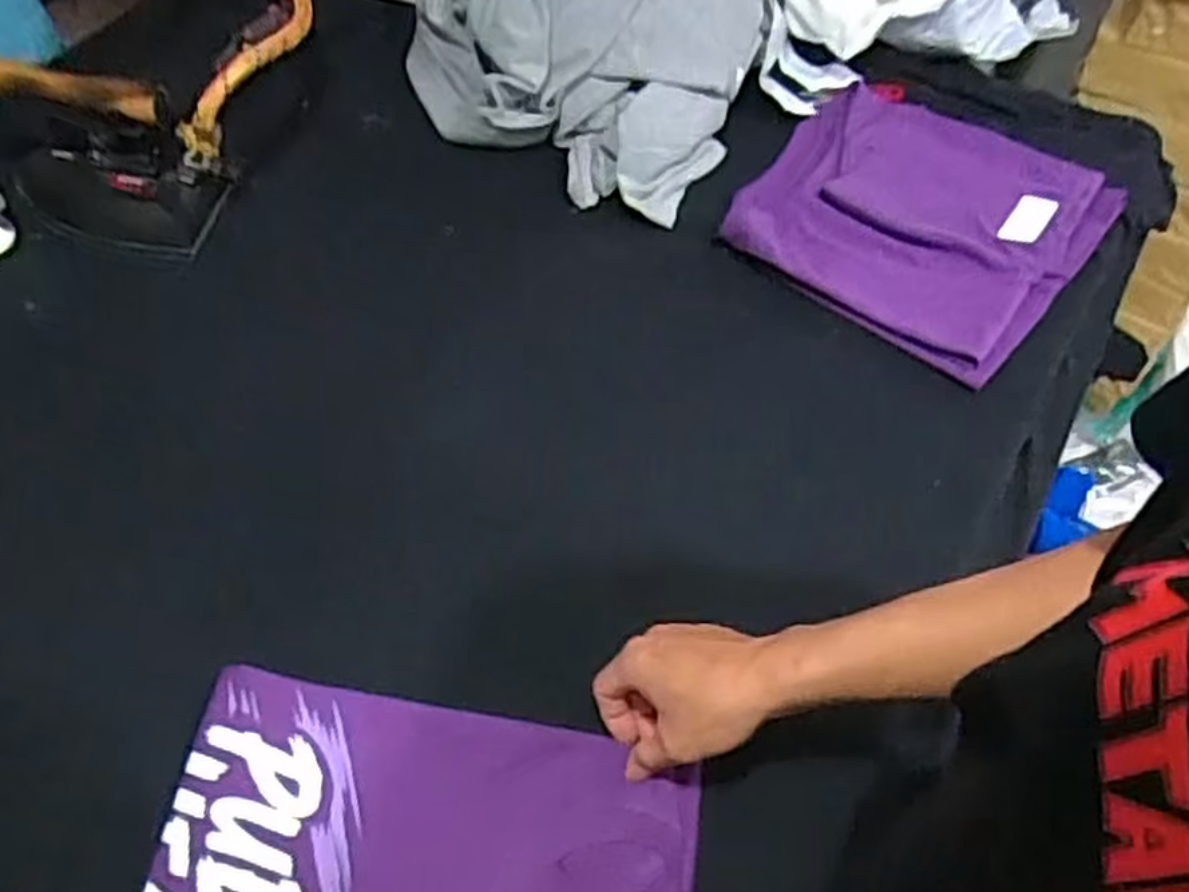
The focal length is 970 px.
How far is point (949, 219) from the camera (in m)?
0.87
